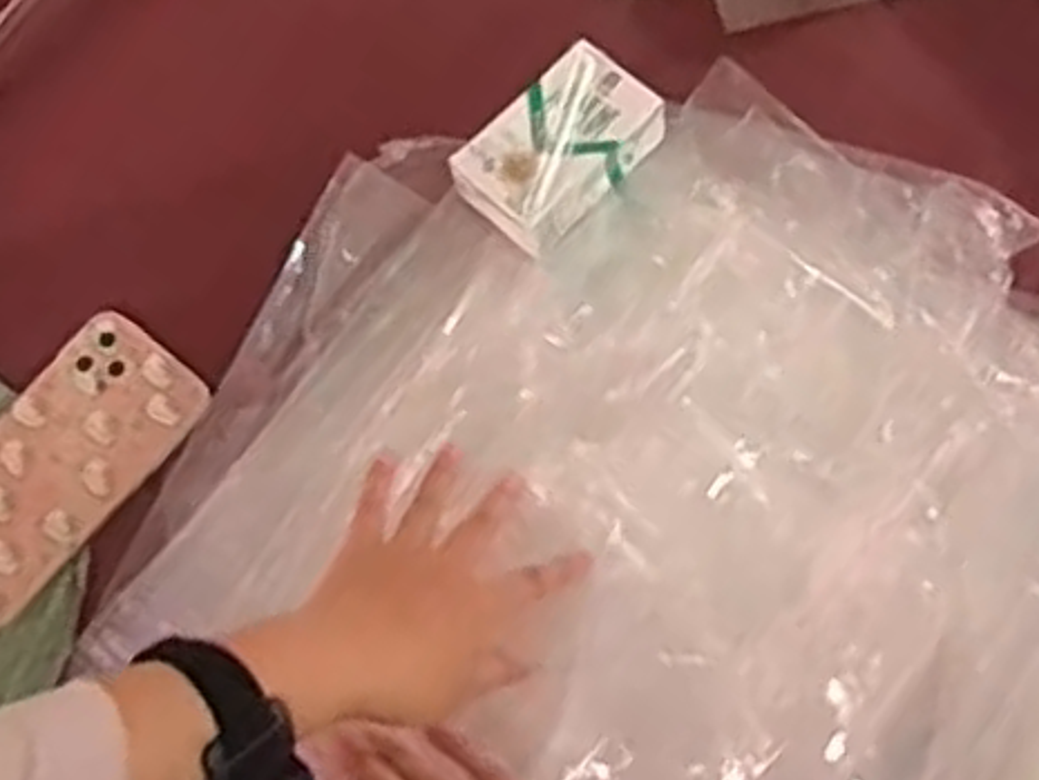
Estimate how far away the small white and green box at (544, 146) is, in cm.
74.9
